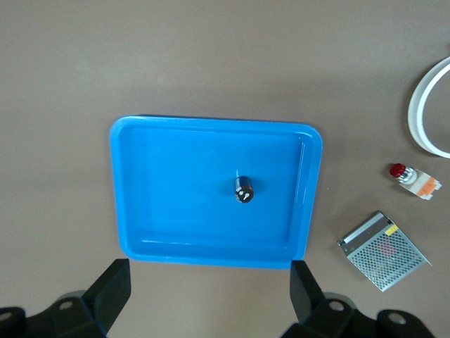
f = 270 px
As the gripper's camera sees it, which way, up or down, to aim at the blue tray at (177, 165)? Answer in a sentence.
Camera frame says up.
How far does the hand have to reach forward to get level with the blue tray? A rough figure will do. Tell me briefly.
31 cm ahead.
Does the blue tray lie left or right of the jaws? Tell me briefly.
My answer: left.
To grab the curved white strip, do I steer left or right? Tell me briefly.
The curved white strip? right.
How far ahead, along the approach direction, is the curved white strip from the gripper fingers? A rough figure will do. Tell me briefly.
Something like 26 cm.
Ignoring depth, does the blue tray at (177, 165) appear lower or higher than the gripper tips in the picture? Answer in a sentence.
The blue tray at (177, 165) is higher in the picture.
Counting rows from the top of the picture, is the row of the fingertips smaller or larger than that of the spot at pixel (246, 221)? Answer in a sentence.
The row number is larger for the fingertips.
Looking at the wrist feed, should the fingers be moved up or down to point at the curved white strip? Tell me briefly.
Up, as the camera sees it.
